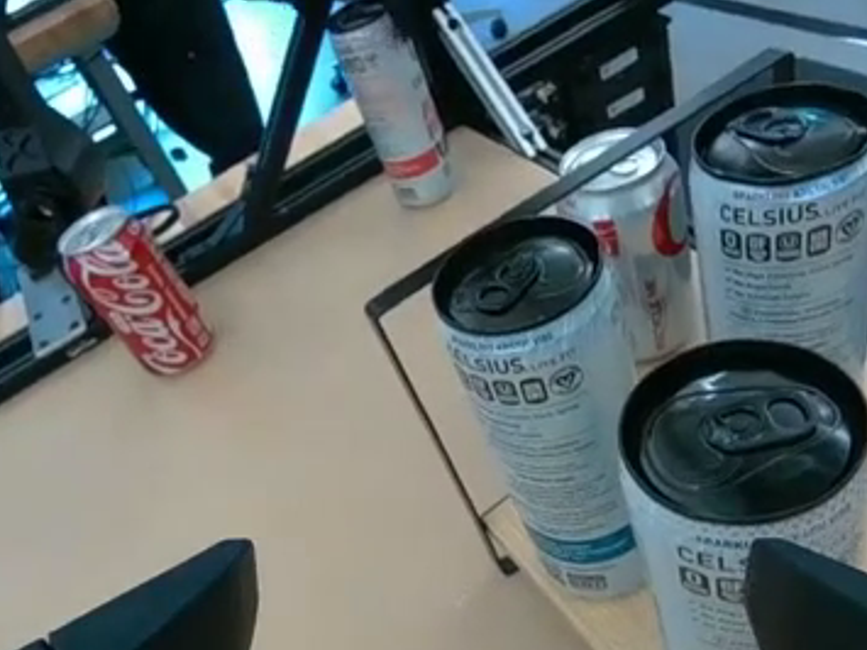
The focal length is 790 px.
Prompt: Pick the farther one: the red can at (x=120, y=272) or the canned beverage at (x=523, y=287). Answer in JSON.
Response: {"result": "red can"}

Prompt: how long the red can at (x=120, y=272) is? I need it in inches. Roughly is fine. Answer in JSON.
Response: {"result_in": 5}

